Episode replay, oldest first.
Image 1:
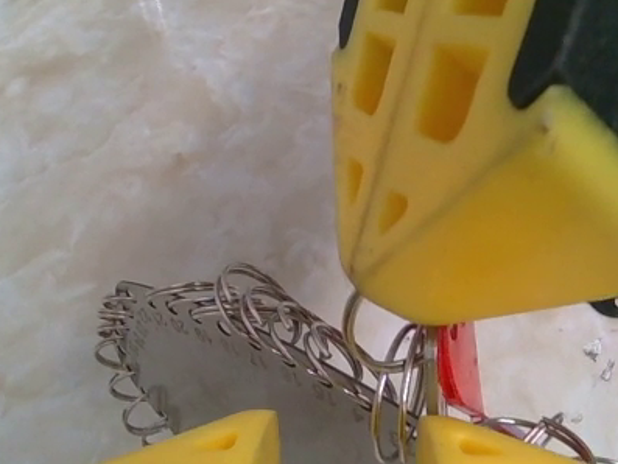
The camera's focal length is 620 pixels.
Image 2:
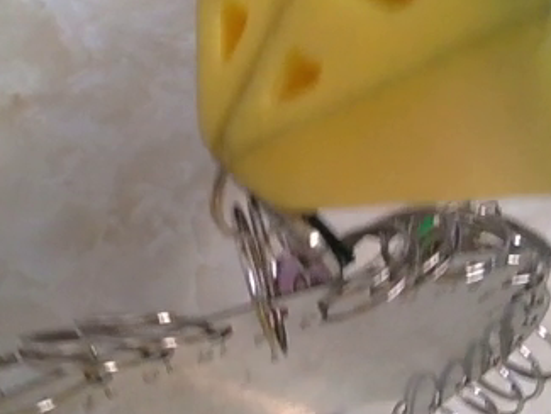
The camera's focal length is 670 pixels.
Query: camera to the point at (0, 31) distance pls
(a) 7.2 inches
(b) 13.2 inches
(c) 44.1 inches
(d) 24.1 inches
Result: b
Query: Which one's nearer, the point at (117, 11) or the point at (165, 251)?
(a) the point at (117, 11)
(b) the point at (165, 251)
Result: b
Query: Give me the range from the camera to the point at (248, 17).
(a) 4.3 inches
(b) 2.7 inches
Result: b
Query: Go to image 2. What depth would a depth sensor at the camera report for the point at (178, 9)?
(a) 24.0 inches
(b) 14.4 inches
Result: b
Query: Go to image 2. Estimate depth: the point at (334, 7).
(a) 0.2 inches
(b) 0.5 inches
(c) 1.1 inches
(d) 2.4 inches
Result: d
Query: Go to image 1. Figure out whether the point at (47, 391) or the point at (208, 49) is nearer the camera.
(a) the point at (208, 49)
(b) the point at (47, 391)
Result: b
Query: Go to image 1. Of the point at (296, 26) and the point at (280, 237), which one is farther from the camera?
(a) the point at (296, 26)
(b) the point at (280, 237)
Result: a
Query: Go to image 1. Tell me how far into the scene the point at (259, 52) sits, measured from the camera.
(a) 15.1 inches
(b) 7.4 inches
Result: a
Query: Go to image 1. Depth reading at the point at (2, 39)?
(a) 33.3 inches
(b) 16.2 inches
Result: b
